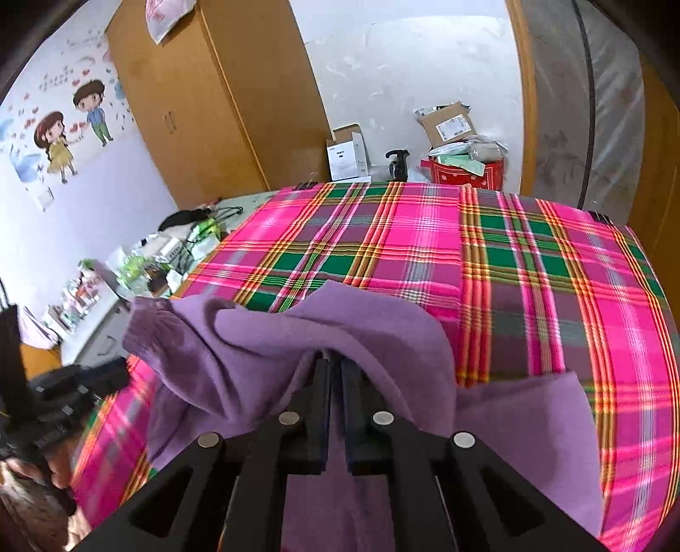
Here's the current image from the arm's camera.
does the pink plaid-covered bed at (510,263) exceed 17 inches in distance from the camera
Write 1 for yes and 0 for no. 0
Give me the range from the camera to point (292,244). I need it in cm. Approx. 37.4 centimetres
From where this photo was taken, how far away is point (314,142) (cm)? Approx. 108.0 centimetres
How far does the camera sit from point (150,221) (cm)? Approx. 118.2 centimetres
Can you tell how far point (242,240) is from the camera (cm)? Approx. 42.7 centimetres
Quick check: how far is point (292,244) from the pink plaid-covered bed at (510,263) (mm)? Approx. 295 millimetres
